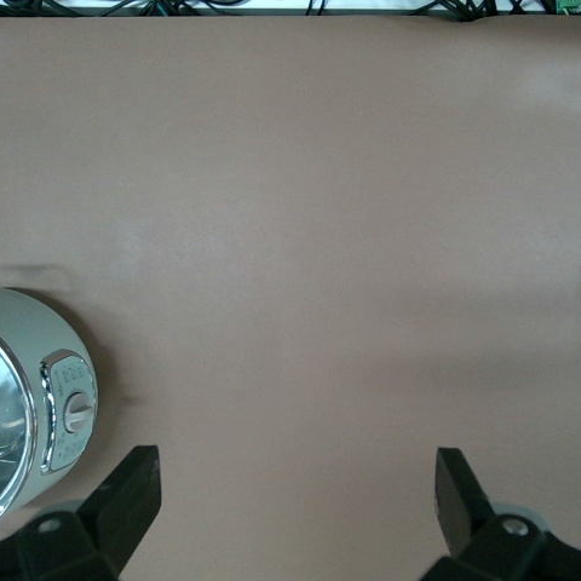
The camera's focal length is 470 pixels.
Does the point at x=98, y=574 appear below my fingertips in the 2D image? Yes.
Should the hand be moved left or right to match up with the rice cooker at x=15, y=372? For the rice cooker at x=15, y=372, it's left.
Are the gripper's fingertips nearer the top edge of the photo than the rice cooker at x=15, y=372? No.
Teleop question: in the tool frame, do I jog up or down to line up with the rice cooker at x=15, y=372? You'd move down.
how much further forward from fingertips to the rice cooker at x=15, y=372 0.258 meters.
